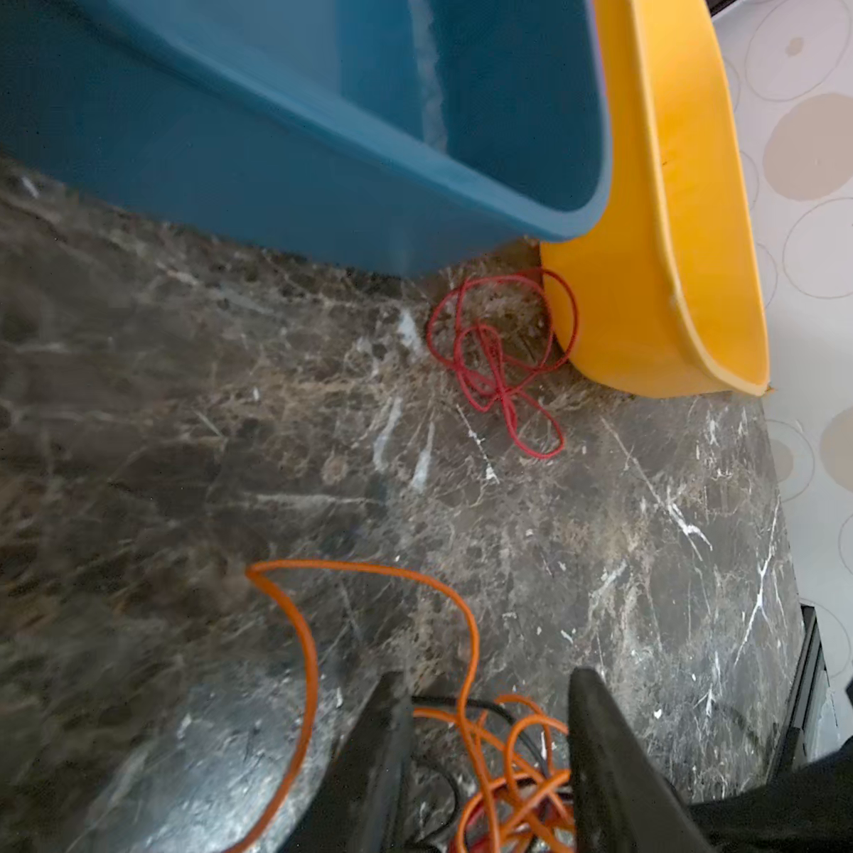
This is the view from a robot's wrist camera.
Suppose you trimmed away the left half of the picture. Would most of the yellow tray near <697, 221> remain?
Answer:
Yes.
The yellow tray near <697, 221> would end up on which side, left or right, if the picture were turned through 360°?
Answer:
Right.
